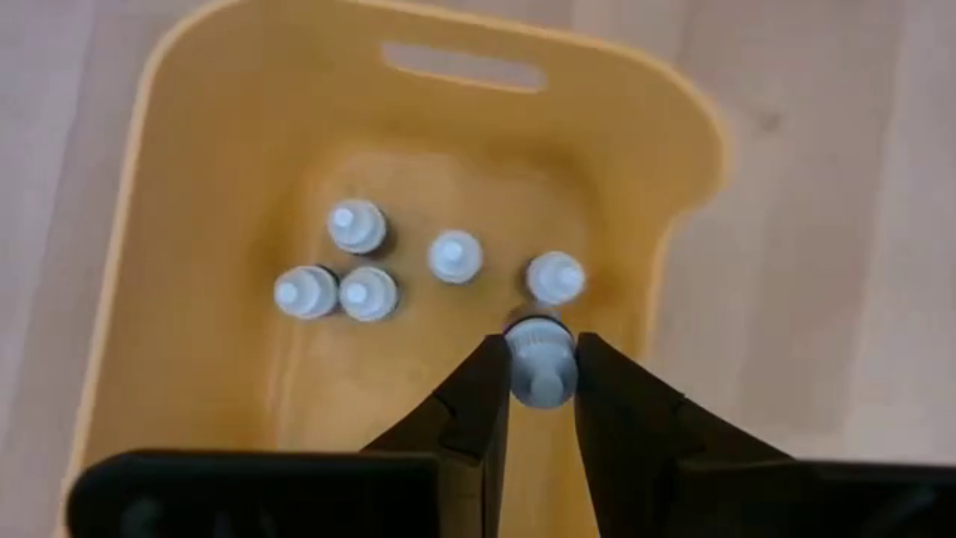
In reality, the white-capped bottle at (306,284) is 2 cm wide.
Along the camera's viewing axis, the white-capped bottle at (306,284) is 15 cm out.
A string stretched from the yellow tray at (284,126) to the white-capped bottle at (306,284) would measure 5 cm.
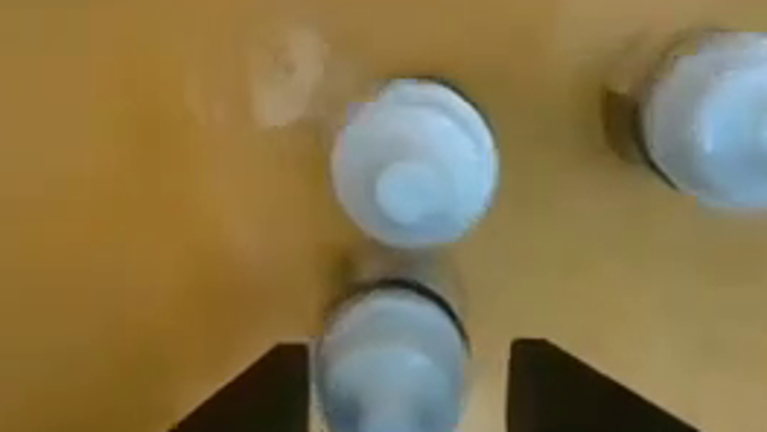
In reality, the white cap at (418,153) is 2 cm wide.
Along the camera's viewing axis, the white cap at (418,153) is 10 cm out.
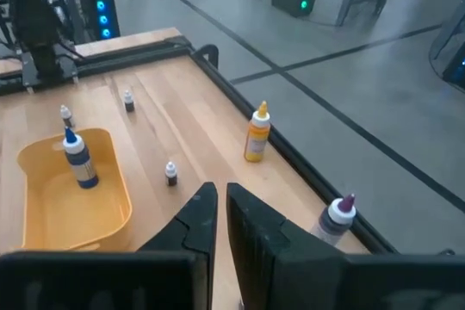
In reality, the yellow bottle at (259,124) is 3 cm wide.
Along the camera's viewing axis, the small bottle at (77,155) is 41 cm out.
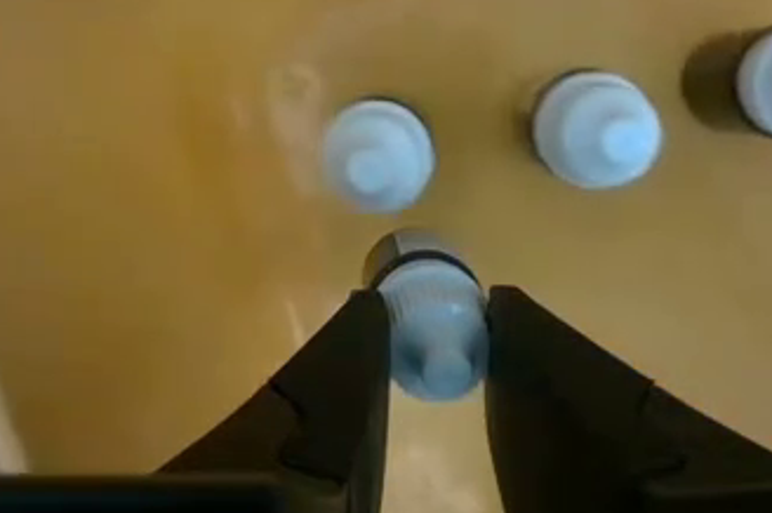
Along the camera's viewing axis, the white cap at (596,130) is 11 cm out.
